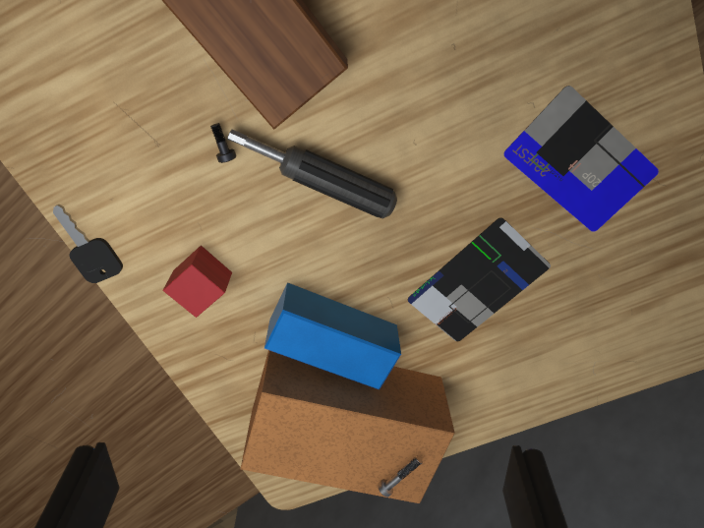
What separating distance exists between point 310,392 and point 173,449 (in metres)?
0.163

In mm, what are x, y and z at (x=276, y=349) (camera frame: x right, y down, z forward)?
(-49, 56, 374)

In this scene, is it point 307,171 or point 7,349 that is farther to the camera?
point 7,349

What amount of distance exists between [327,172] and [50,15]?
0.172 m

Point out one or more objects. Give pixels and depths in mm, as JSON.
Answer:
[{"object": "screwdriver", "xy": [325, 177], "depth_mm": 337}, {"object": "bolt", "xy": [222, 145], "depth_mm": 339}, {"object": "box", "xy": [347, 428], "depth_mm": 377}, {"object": "block", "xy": [332, 336], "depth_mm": 370}, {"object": "card", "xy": [479, 280], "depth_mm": 394}]

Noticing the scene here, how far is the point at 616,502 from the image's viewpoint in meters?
0.622

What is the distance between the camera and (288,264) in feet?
1.269

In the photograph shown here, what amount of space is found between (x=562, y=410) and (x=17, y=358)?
0.414 meters

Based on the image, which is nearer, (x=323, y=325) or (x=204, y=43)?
(x=204, y=43)

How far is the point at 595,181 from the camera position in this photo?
1.187ft

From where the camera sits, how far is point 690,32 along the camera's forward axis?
1.058 feet

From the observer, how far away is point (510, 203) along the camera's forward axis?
369 mm

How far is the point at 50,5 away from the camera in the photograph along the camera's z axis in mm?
310

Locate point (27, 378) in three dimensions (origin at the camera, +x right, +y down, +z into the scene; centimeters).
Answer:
(-24.3, 8.5, 42.9)

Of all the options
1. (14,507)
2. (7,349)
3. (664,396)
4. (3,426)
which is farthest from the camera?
(664,396)

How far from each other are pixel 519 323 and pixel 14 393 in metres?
0.381

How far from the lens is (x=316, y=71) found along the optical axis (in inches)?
11.70

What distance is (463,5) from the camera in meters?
0.314
